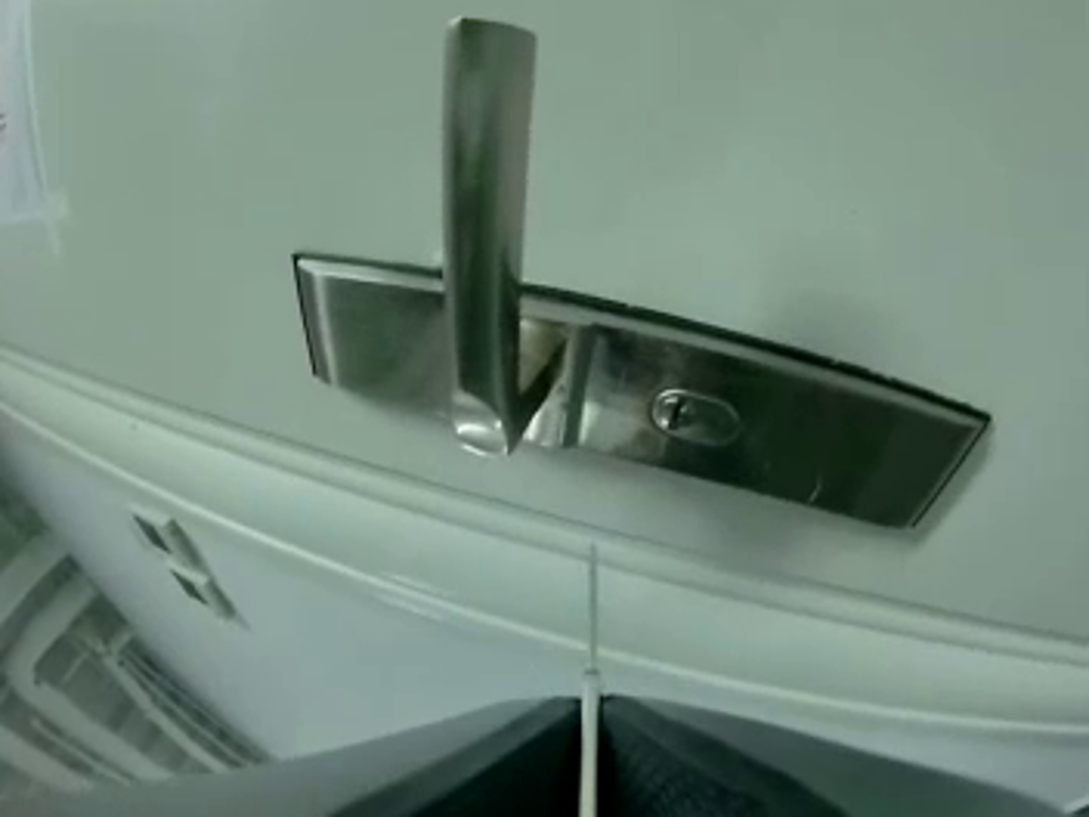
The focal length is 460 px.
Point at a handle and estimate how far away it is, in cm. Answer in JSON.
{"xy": [490, 208], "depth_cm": 10.4}
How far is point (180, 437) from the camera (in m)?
0.312
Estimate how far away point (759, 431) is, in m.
0.193
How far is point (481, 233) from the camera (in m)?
0.108
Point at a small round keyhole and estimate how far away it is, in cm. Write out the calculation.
Location: (679, 413)
Edges: (648, 405), (740, 432)
Span in the image = sqrt((740 - 648)^2 + (432 - 405)^2) = 96 px
Actual span ≈ 4.2 cm
Depth = focal length * actual span / span in the image = 460 * 4.2 / 96 = 20.1 cm
